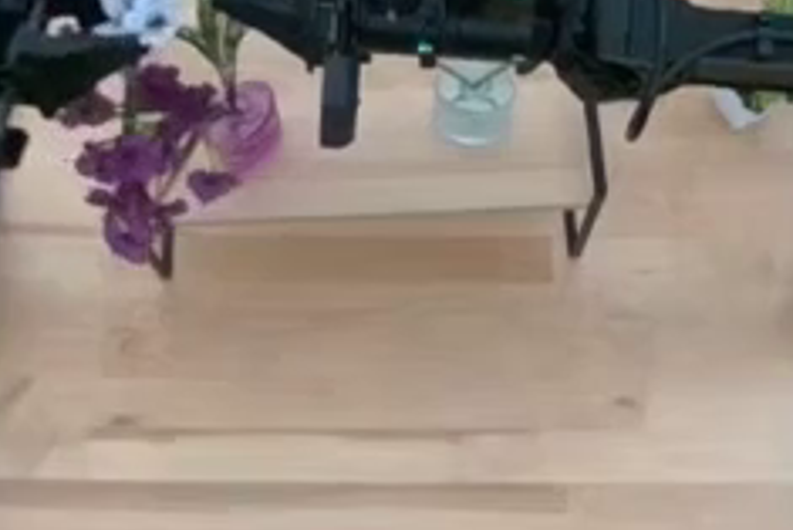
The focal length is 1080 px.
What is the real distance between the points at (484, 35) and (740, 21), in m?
0.158
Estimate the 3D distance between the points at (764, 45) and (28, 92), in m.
0.439
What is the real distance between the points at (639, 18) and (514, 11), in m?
0.091
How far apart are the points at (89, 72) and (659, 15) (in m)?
0.346
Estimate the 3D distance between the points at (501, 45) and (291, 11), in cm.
12.7
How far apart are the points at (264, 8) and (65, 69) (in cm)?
12.5
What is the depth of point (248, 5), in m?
0.646
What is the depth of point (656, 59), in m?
0.640
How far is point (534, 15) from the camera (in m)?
0.609
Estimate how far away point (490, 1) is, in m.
0.613
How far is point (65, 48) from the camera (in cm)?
63.4
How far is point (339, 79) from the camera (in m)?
0.598
